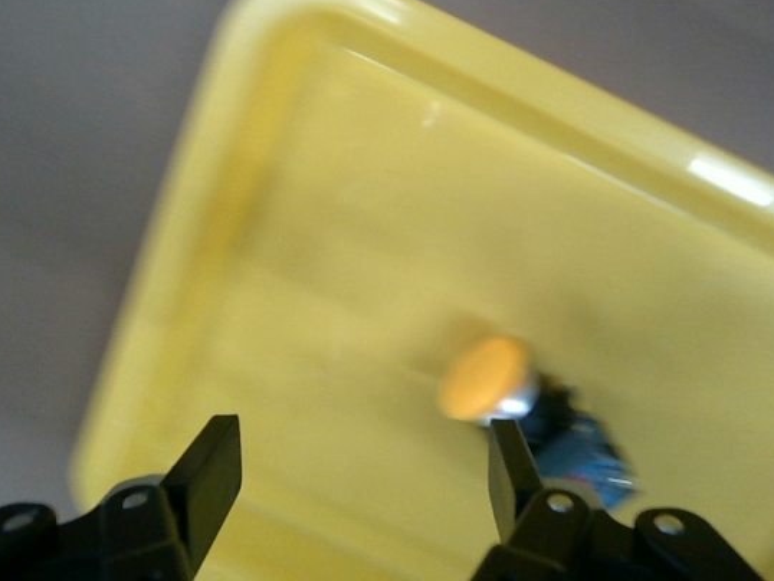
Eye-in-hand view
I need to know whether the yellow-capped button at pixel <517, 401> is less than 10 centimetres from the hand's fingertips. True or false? True
